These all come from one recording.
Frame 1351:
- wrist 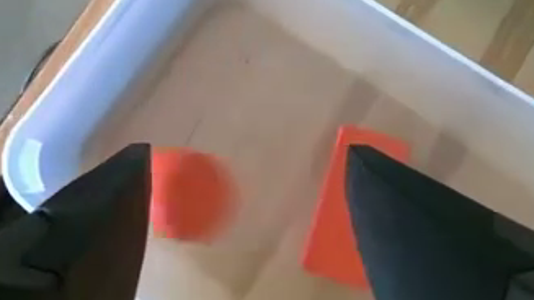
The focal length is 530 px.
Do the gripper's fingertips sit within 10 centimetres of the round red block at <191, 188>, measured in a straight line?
No.
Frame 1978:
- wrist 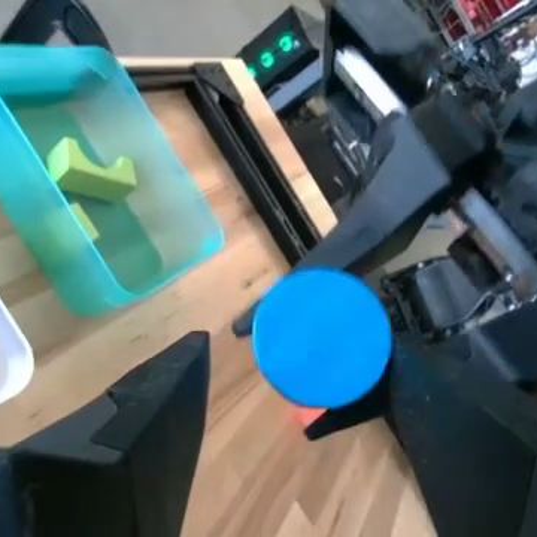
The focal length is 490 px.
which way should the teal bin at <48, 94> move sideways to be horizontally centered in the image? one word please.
right
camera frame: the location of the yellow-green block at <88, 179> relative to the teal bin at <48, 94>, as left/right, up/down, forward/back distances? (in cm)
right by 3.8, down by 7.1, back by 1.5
